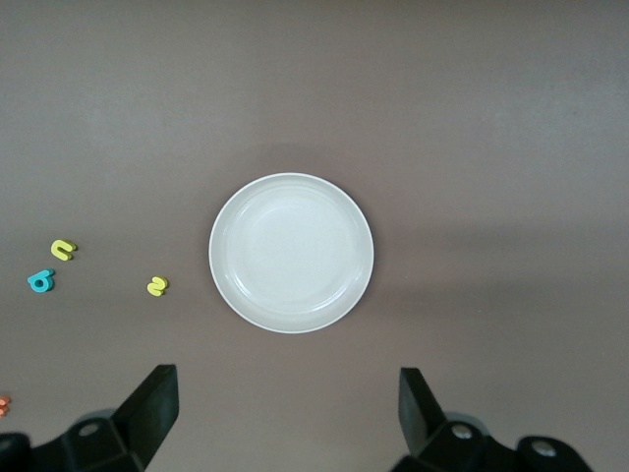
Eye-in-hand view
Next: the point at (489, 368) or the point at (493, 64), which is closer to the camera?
The point at (493, 64).
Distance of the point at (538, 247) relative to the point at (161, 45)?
20.4 inches.
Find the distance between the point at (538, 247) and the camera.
18.8 inches.
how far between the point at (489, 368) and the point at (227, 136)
17.9 inches.
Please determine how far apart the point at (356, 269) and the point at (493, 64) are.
11.4 inches.
